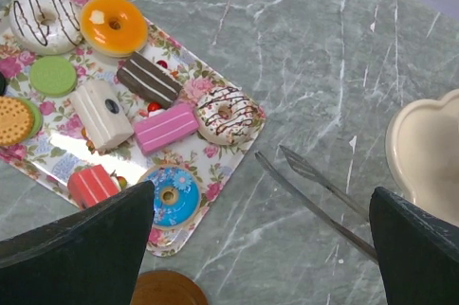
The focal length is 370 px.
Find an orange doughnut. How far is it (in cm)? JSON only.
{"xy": [113, 25], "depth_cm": 41.9}
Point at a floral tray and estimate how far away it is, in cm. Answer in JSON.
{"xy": [56, 152], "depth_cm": 38.4}
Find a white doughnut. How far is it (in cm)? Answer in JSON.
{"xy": [44, 18], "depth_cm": 37.8}
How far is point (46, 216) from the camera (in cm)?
37.3
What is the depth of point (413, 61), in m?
0.597
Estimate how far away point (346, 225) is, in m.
0.495
